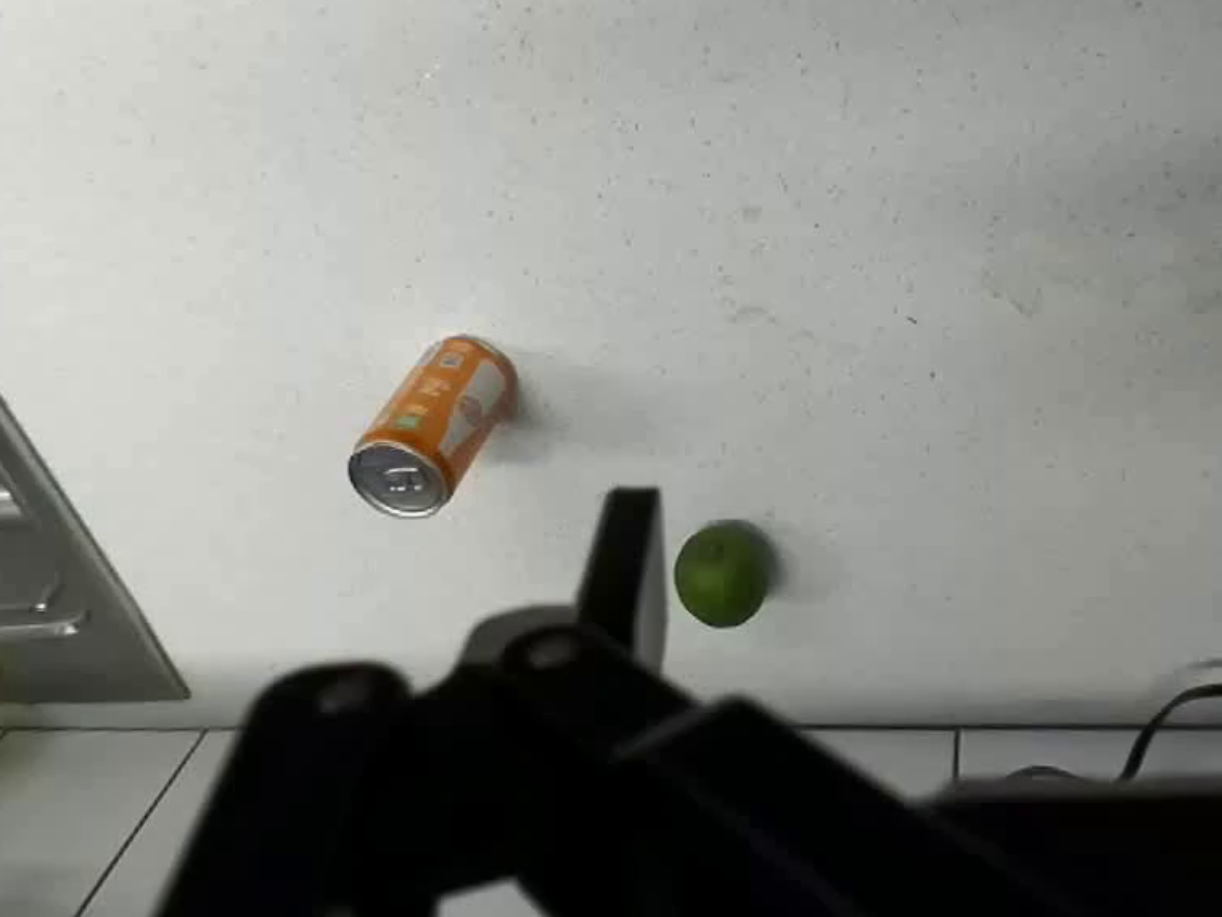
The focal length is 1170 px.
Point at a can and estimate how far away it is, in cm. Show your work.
Position in the image: (446, 409)
Edges: (376, 508), (492, 347)
Size in pixels = √((492 − 376)² + (508 − 347)²) = 198 px
Physical size ≈ 11.2 cm
Depth = focal length × physical size ÷ size in pixels = 1170 × 11.2 ÷ 198 = 66.2 cm
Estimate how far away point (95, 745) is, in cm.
96.4
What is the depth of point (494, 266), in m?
0.658
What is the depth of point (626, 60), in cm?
57.7
